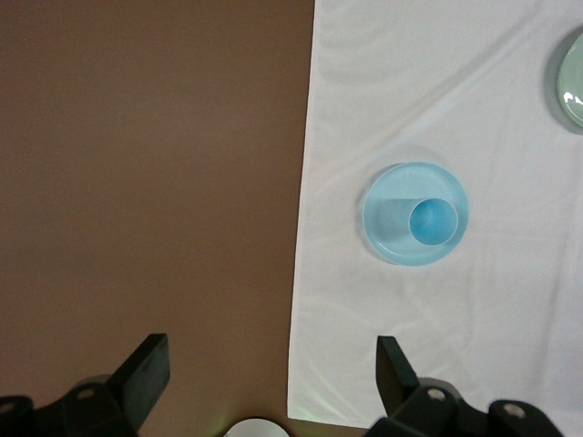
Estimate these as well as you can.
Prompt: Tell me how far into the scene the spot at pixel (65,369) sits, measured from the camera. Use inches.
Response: Looks like 28 inches.

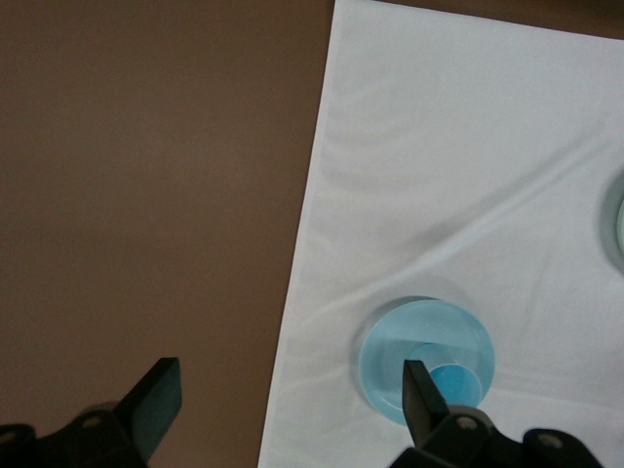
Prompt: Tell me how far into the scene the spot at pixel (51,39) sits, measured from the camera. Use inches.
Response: Looks like 19 inches.

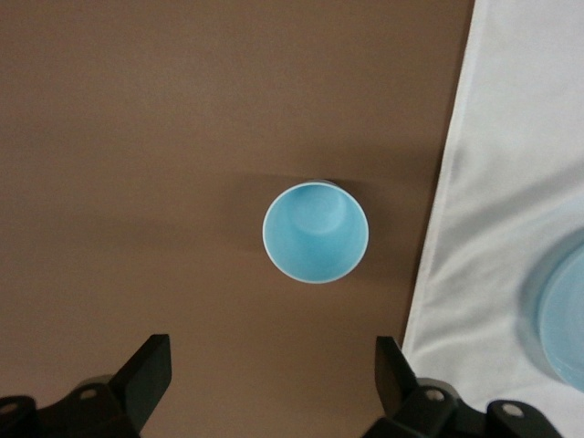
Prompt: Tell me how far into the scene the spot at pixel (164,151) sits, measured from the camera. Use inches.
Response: Looks like 13 inches.

